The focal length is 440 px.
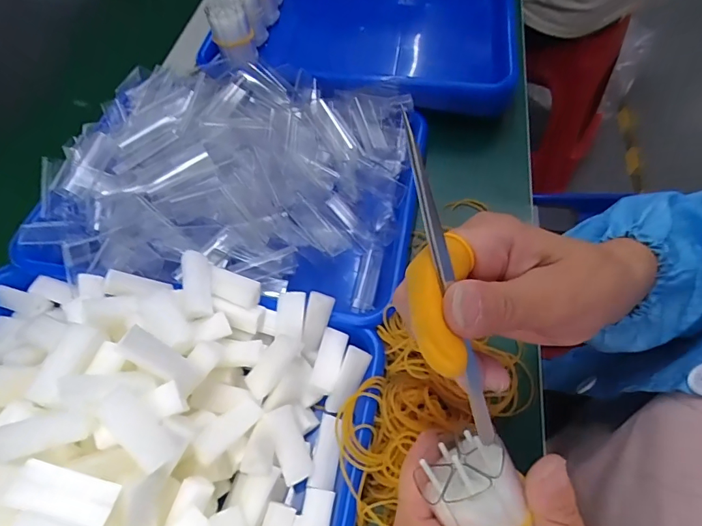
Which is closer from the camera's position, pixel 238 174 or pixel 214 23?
pixel 238 174

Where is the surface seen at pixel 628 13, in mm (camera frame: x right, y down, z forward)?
(639, -575, 1006)

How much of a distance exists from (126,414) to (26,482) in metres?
0.047

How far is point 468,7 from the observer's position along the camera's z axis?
2.109ft

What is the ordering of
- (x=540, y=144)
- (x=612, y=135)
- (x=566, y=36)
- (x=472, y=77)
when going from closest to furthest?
(x=472, y=77) → (x=566, y=36) → (x=540, y=144) → (x=612, y=135)

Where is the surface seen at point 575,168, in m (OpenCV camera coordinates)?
(0.685, -0.287, 1.332)

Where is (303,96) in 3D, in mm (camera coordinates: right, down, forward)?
(-46, -163, 427)

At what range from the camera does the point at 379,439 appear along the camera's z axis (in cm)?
29.0

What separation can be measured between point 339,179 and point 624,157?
4.930 feet

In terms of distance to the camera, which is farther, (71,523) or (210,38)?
(210,38)

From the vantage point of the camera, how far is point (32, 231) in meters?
0.374

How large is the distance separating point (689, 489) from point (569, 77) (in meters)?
1.125

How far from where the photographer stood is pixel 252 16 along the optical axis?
47.6 centimetres

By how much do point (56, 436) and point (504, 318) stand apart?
0.223 metres

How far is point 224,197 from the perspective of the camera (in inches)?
13.58

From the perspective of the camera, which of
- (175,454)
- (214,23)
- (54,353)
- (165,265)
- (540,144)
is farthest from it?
(540,144)

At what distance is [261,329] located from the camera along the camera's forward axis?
32.1 cm

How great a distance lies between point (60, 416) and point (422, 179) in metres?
0.215

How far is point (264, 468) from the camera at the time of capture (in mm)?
251

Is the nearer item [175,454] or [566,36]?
[175,454]

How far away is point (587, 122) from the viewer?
1274mm

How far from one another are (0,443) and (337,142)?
295 millimetres

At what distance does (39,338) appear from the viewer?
0.277m
